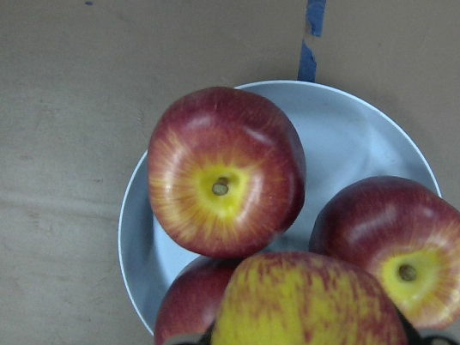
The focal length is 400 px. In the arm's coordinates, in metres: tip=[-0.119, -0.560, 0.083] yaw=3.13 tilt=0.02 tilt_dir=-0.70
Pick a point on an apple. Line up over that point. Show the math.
Apple: at (386, 225)
Spot straight below the gripper: (299, 252)
Offset right in the picture ≈ 0.036 m
Offset up in the picture ≈ 0.031 m
Picture right, in the arm's axes = (cos(yaw), sin(yaw)) = (cos(3.13), sin(3.13)) = (-1.000, 0.012)
Picture up, in the arm's axes = (-sin(yaw), cos(yaw)) = (-0.012, -1.000)
Move = offset right × picture right + offset up × picture up = 0.036 × (-1.000, 0.012) + 0.031 × (-0.012, -1.000) = (-0.036, -0.031) m
Target = tip + move = (-0.119, -0.560) + (-0.036, -0.031) = (-0.155, -0.591) m
Length of the move = √((-0.036)² + (-0.031)²) = 0.048 m
Lined up already (within 0.02 m)? 0.048 ≥ 0.02, so no
